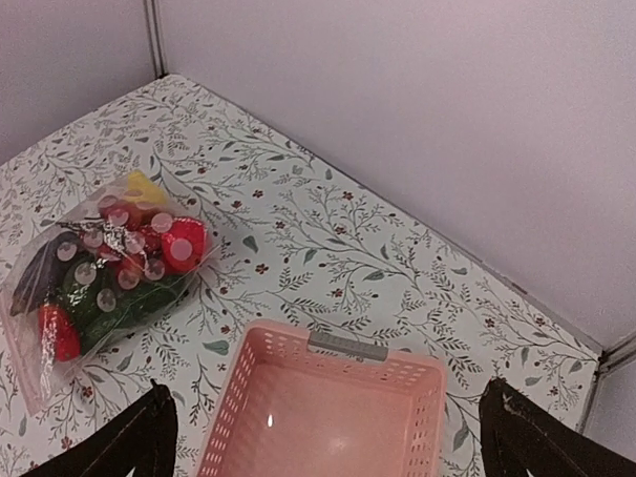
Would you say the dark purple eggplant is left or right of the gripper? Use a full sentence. Relative to my fingers, the dark purple eggplant is on my left.
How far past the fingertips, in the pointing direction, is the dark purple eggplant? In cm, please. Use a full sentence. Counting only the direction the gripper points, the dark purple eggplant is ahead of the jaw tips by 20.8 centimeters.
